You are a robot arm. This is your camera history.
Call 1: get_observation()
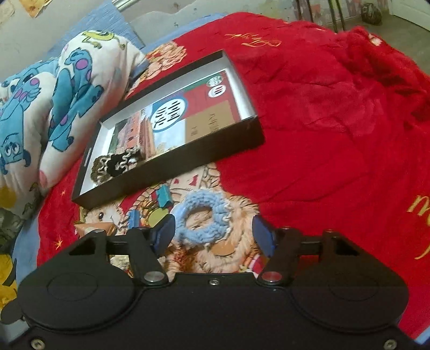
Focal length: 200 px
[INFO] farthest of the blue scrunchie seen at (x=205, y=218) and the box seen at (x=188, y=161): The box
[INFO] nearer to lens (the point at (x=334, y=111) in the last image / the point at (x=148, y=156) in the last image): The point at (x=334, y=111) in the last image
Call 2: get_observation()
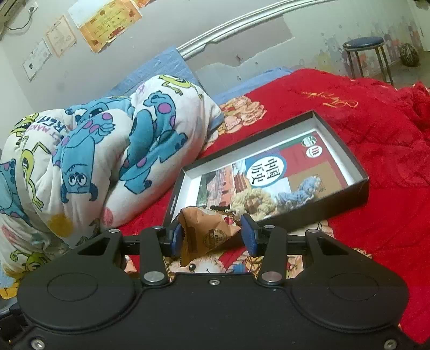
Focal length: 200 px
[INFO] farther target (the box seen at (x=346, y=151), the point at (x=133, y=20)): The point at (x=133, y=20)
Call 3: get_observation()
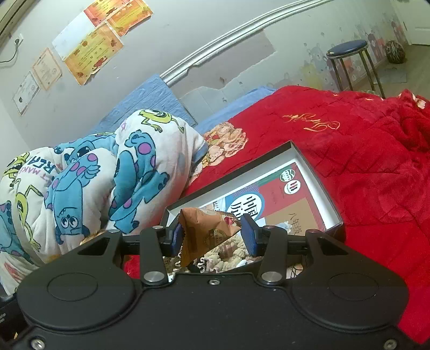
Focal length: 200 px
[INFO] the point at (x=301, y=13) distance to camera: 39.3 in
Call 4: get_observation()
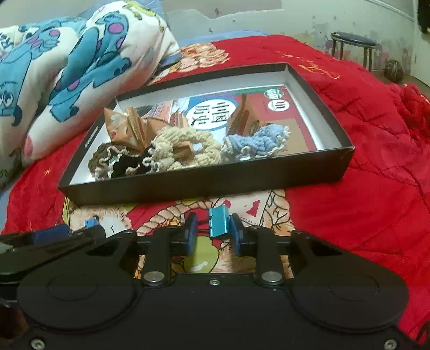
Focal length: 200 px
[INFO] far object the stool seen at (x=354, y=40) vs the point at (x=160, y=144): The stool seen at (x=354, y=40)
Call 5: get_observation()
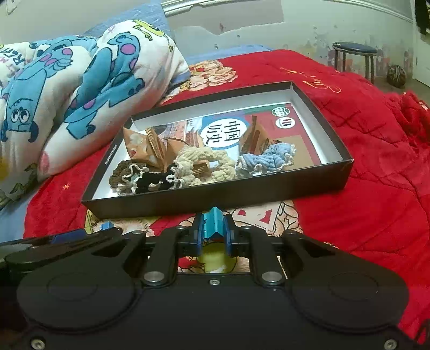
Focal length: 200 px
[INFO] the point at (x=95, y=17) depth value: 28.4 in
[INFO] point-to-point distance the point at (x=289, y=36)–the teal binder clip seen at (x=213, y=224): 53.3 in
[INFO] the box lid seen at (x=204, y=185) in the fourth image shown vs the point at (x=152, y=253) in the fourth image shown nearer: The point at (x=152, y=253) in the fourth image shown
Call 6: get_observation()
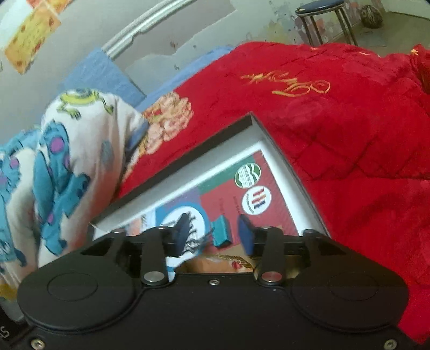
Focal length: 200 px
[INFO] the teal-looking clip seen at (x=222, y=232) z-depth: 6.7 in
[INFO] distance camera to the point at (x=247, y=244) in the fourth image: 3.6 in
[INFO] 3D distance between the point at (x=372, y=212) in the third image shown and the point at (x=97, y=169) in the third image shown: 23.7 in
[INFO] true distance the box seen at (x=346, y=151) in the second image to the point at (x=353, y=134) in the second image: 2.9 in
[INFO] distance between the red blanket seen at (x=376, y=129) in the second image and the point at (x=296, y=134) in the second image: 6.4 in
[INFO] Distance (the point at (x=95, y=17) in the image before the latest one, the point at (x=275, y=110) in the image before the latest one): 45.2 in
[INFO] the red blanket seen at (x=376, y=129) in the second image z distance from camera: 9.4 in
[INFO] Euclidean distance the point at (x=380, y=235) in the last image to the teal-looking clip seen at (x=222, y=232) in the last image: 5.2 in
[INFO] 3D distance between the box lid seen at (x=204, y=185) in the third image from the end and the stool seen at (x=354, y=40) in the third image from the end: 46.9 in
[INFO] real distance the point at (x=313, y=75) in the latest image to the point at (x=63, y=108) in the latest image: 18.7 in
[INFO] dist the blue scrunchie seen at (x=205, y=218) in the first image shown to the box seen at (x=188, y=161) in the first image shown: 2.8 in
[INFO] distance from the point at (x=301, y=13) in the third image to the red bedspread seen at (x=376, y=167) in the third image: 55.2 in
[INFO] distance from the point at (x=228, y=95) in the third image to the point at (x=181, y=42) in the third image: 17.5 in
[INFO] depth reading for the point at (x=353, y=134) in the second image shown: 10.9 in
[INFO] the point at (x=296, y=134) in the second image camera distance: 14.5 in
